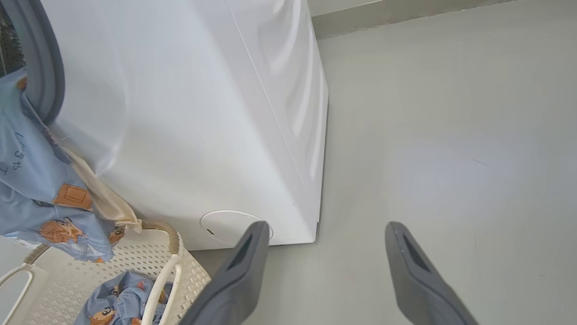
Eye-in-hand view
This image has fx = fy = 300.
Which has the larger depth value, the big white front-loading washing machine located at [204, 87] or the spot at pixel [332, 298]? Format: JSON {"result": "spot at pixel [332, 298]"}
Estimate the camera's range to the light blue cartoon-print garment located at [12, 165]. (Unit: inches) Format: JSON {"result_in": 12.9}
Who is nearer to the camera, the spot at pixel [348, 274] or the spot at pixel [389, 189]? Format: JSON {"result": "spot at pixel [348, 274]"}
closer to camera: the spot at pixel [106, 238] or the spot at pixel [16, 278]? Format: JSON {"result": "spot at pixel [106, 238]"}
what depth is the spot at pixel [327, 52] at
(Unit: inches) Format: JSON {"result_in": 35.6}
